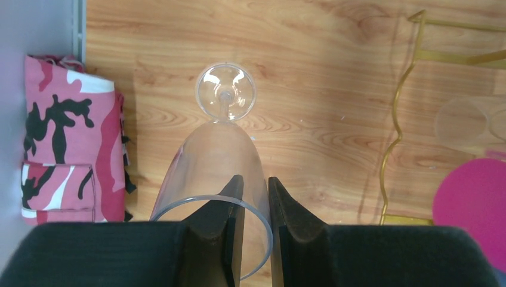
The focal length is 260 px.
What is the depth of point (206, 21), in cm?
38.8
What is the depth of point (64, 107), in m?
0.36
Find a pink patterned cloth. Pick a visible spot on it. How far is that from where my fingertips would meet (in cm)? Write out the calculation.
Where the fingertips would meet: at (256, 178), depth ≈ 14.9 cm
Pink patterned cloth: at (73, 185), depth ≈ 38.3 cm
Forward = object depth - fingertip depth = 38.3 - 14.9 = 23.4 cm
Right of the fingertips ≈ -27.7 cm
Down from the fingertips ≈ 4.0 cm
Distance = sqrt(forward^2 + right^2 + down^2) = sqrt(23.4^2 + (-27.7)^2 + 4.0^2) = 36.5 cm
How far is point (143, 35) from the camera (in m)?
0.40
